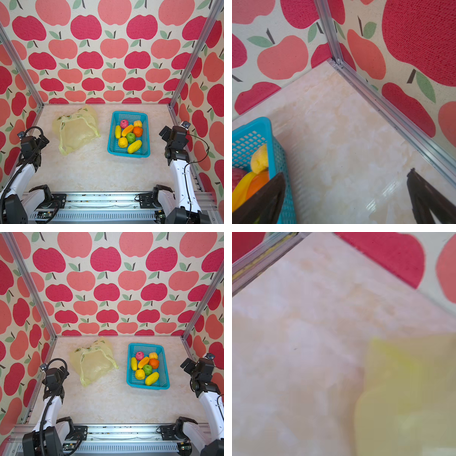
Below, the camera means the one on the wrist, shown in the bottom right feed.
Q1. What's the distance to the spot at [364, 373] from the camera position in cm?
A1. 33.6 cm

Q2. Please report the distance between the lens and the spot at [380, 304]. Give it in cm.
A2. 43.1 cm

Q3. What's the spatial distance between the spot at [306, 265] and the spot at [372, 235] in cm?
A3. 17.2 cm

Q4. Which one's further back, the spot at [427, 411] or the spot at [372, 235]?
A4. the spot at [372, 235]

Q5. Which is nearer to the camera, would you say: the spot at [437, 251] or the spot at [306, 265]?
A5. the spot at [306, 265]

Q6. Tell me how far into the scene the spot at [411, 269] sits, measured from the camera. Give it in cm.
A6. 52.7 cm

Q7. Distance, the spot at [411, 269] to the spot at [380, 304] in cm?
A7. 13.4 cm

